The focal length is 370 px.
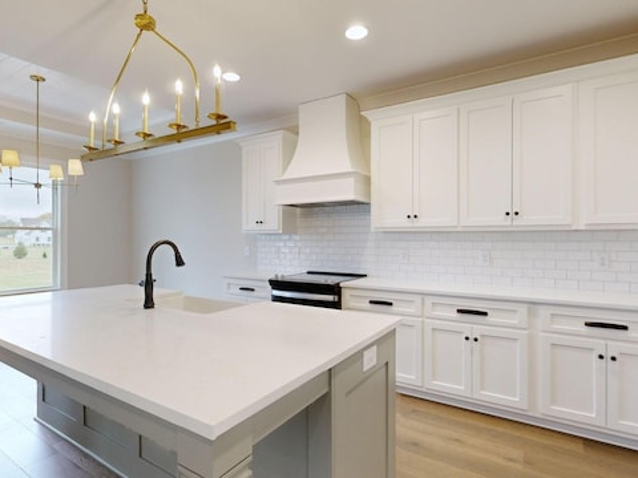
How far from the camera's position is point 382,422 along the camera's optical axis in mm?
1685

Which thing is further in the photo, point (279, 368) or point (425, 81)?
point (425, 81)

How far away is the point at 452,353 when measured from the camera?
111 inches

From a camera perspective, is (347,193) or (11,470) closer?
(11,470)

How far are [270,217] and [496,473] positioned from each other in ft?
9.65

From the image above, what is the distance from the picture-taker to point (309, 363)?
47.7 inches

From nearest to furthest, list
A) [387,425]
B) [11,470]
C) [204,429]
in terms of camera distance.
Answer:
[204,429]
[387,425]
[11,470]

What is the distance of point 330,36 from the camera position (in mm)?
2564

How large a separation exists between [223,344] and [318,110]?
9.30ft

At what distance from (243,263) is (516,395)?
10.6ft

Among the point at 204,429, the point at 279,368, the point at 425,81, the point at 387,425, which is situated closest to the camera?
the point at 204,429

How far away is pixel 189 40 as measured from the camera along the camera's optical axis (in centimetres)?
258

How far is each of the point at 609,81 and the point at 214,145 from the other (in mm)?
4150

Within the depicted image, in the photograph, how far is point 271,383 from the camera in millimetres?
1042

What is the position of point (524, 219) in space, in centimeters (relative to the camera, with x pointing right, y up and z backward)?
(153, 14, -278)

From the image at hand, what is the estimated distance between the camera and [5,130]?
4621mm

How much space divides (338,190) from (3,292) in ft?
15.1

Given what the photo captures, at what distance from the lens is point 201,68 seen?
2.96 meters

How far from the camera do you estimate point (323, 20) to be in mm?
2377

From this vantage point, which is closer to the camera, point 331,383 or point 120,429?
point 331,383

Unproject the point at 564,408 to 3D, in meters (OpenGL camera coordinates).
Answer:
(1.61, -1.11, -2.46)

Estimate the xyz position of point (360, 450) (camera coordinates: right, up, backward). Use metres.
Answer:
(0.17, -0.85, -1.50)

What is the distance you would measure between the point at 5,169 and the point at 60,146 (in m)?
0.71
